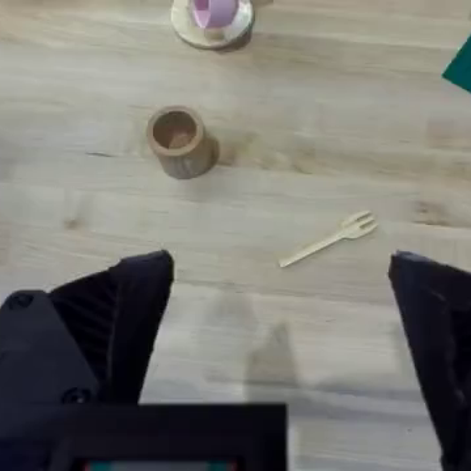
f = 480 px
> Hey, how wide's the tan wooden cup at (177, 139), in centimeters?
Best guess: 5.6cm.
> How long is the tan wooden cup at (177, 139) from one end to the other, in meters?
0.079m, roughly.
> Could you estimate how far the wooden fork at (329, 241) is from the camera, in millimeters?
It's about 495mm away.
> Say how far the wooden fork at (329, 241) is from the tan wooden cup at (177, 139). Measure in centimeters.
Around 19.4cm, point to point.
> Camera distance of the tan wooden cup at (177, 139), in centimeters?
I'd say 51.1cm.
